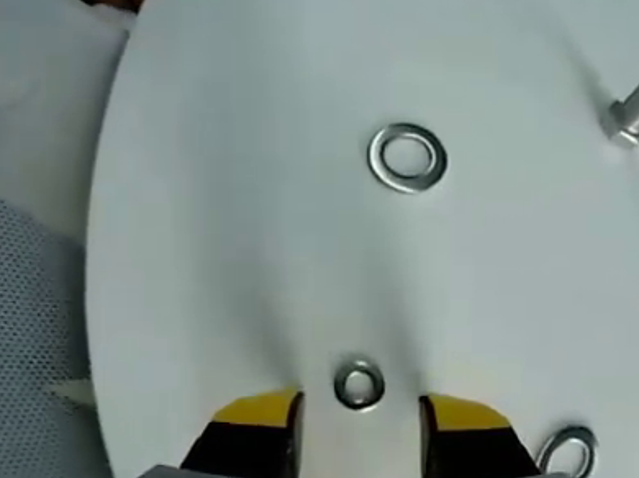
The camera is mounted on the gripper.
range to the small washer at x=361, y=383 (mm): 122
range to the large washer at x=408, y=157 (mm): 148
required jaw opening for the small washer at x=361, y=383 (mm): 19
